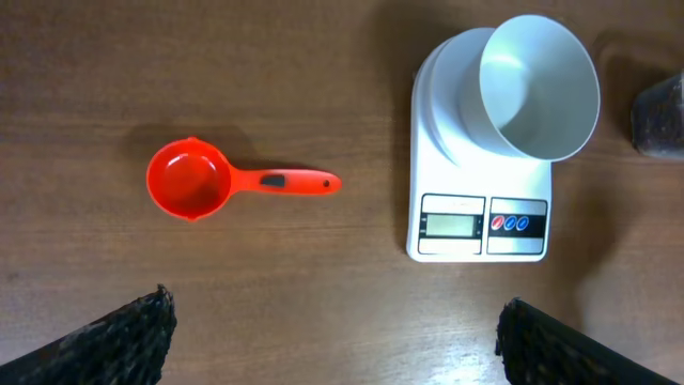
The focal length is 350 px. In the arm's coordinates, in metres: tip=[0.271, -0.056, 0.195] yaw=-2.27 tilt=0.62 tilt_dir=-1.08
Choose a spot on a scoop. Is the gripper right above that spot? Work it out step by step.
Scoop: at (196, 180)
Where the gripper would land: (278, 259)
Offset right in the picture: about -0.068 m
Offset up in the picture: about 0.063 m
Picture right, in the arm's axes = (cos(yaw), sin(yaw)) = (cos(-2.27), sin(-2.27)) = (-0.644, -0.765)
Picture up, in the arm's axes = (-sin(yaw), cos(yaw)) = (0.765, -0.644)
Move = offset right * picture right + offset up * picture up = -0.068 * (-0.644, -0.765) + 0.063 * (0.765, -0.644) = (0.092, 0.011) m
Goal = tip + move = (0.271, -0.056) + (0.092, 0.011) = (0.363, -0.045) m
Distance to move = sqrt(0.092^2 + 0.011^2) = 0.093 m
Lined up (within 0.02 m)? 0.093 >= 0.02, so no
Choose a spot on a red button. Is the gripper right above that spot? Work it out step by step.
Red button: at (497, 222)
Where the gripper would land: (278, 259)
Offset right in the picture: about 0.205 m
Offset up in the picture: about 0.034 m
Picture right, in the arm's axes = (cos(yaw), sin(yaw)) = (cos(-2.27), sin(-2.27)) = (-0.644, -0.765)
Picture up, in the arm's axes = (-sin(yaw), cos(yaw)) = (0.765, -0.644)
Move = offset right * picture right + offset up * picture up = 0.205 * (-0.644, -0.765) + 0.034 * (0.765, -0.644) = (-0.106, -0.179) m
Goal = tip + move = (0.271, -0.056) + (-0.106, -0.179) = (0.165, -0.235) m
Distance to move = sqrt((-0.106)^2 + (-0.179)^2) = 0.208 m
Lined up (within 0.02 m)? 0.208 >= 0.02, so no
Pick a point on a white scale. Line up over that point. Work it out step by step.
White scale: at (481, 190)
Where the gripper would land: (278, 259)
Offset right in the picture: about 0.185 m
Offset up in the picture: about 0.064 m
Picture right, in the arm's axes = (cos(yaw), sin(yaw)) = (cos(-2.27), sin(-2.27)) = (-0.644, -0.765)
Picture up, in the arm's axes = (-sin(yaw), cos(yaw)) = (0.765, -0.644)
Move = offset right * picture right + offset up * picture up = 0.185 * (-0.644, -0.765) + 0.064 * (0.765, -0.644) = (-0.070, -0.183) m
Goal = tip + move = (0.271, -0.056) + (-0.070, -0.183) = (0.201, -0.239) m
Distance to move = sqrt((-0.070)^2 + (-0.183)^2) = 0.196 m
Lined up to begin with (within 0.02 m)? 0.196 >= 0.02, so no
